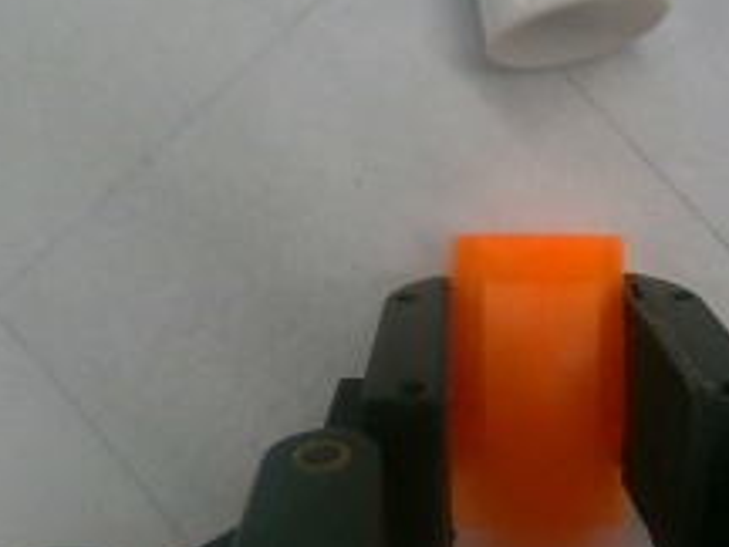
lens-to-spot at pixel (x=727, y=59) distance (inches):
4.3
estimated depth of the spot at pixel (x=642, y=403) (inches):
3.0
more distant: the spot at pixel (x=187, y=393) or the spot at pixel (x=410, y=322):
spot at pixel (x=187, y=393)
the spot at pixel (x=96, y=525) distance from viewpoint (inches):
4.9
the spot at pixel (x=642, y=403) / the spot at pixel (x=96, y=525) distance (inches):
3.6
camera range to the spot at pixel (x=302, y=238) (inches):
4.7
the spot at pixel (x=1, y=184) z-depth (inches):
5.1
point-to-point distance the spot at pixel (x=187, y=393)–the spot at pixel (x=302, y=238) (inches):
1.2
